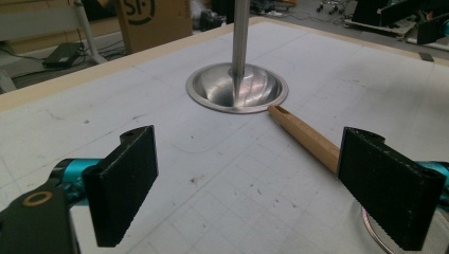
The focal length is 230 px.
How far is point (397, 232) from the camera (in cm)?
6.9
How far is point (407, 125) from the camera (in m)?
0.28
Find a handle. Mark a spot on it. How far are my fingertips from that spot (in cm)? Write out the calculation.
Where the fingertips would meet: pixel (245, 140), depth ≈ 11.2 cm
Handle: pixel (317, 144), depth ≈ 21.9 cm
Forward = object depth - fingertip depth = 21.9 - 11.2 = 10.7 cm
Right of the fingertips ≈ 7.9 cm
Down from the fingertips ≈ 1.1 cm
Distance = √(forward² + right² + down²) = √(10.7² + 7.9² + 1.1²) = 13.3 cm
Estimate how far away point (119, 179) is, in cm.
7.0
